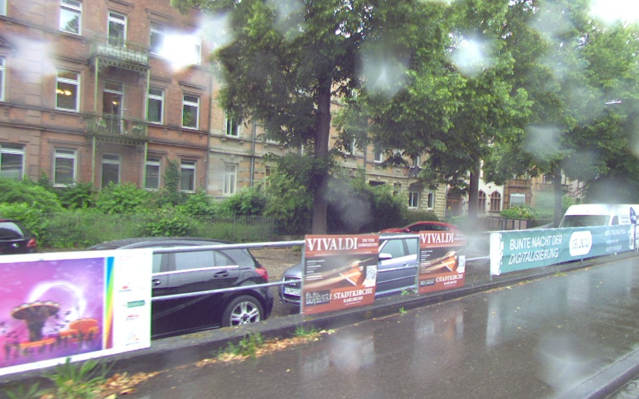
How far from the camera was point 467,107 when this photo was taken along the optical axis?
42.4ft

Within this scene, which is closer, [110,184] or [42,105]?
[42,105]

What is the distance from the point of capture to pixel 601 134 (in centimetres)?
2721

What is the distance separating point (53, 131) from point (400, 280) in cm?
2014

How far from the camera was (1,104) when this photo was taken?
20790 mm

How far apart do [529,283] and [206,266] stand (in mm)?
5404

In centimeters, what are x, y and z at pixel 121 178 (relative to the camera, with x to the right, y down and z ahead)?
(-1039, -104, 2429)

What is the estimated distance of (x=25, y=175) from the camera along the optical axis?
21.5m

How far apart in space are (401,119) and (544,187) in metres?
51.9

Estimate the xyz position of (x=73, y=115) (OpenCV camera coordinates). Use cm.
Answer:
(-1205, -396, 2273)

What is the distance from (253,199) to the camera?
22.7 m

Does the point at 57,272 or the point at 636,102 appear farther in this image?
the point at 636,102

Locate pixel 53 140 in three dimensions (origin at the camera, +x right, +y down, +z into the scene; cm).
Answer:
(-1264, -270, 2215)

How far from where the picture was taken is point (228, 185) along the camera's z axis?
28537 millimetres

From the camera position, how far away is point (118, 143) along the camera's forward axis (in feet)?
79.0

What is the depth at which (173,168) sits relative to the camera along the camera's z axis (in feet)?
85.1

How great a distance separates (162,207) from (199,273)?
14706 mm

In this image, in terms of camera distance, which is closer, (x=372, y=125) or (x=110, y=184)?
(x=372, y=125)

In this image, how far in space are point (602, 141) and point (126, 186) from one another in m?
26.6

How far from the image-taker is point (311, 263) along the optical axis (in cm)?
495

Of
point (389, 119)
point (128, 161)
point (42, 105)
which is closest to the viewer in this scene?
point (389, 119)

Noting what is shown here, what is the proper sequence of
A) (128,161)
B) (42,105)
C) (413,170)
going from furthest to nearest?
1. (413,170)
2. (128,161)
3. (42,105)

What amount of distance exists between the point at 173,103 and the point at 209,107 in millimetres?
2144
